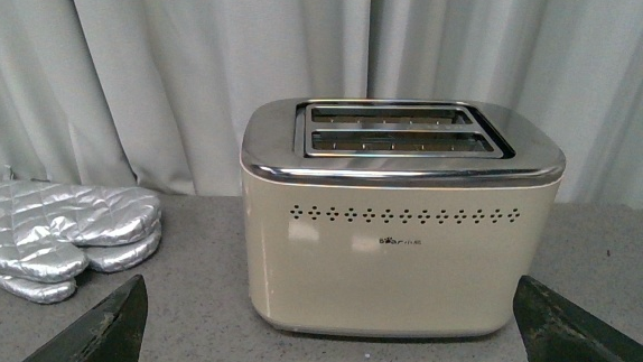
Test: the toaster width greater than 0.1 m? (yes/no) Yes.
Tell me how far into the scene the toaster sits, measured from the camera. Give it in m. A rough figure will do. Approximately 0.34 m.
